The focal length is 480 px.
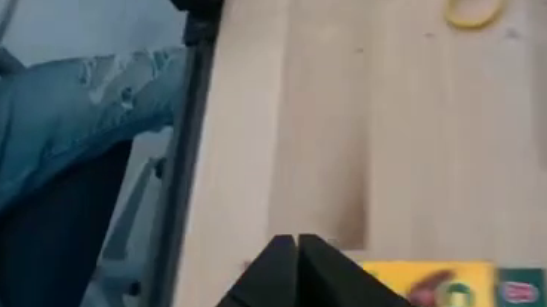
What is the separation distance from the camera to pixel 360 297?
73 mm

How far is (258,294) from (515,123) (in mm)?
168

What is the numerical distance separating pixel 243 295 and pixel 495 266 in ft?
0.464

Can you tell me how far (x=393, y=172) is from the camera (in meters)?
0.212

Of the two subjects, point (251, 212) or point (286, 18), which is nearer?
point (251, 212)

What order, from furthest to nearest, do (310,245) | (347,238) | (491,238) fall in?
(347,238) > (491,238) > (310,245)

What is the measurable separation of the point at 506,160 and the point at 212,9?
188 mm

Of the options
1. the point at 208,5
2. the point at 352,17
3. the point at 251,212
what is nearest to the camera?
the point at 251,212

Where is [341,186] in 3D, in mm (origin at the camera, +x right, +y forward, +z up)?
(30, 219, -15)

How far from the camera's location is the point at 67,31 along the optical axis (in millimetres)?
1793

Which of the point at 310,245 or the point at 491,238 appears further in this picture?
the point at 491,238

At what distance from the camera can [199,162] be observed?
255 mm

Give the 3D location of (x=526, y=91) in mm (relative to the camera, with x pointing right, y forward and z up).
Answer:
(106, 207, 26)

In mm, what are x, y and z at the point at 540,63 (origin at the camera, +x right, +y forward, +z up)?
(113, 210, 38)

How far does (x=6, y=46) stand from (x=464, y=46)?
6.879 feet

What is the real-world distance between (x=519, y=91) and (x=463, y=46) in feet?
0.111

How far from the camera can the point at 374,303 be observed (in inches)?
2.81

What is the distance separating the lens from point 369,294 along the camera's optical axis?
7.4 cm

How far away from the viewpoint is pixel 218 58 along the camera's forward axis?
0.926ft

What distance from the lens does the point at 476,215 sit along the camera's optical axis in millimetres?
192

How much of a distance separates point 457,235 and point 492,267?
1.7 cm

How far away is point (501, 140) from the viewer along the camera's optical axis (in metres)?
0.202

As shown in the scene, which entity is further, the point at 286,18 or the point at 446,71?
the point at 286,18
